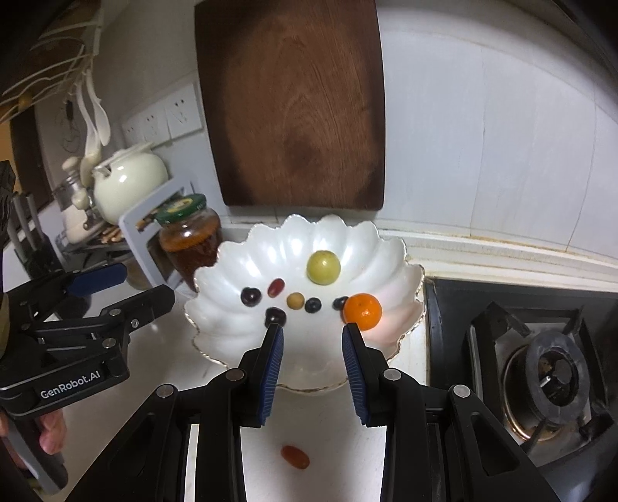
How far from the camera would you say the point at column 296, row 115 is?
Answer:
About 26.8 centimeters.
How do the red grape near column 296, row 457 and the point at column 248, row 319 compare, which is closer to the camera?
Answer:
The red grape near column 296, row 457.
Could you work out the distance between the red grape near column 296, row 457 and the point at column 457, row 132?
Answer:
About 42.1 centimeters.
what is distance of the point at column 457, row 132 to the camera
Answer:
About 24.3 centimeters.
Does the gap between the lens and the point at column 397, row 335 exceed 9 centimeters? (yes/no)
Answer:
Yes.
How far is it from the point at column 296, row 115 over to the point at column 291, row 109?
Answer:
About 1.2 centimeters.
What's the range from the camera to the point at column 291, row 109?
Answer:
About 26.4 centimeters.
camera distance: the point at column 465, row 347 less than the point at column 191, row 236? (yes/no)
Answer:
Yes.
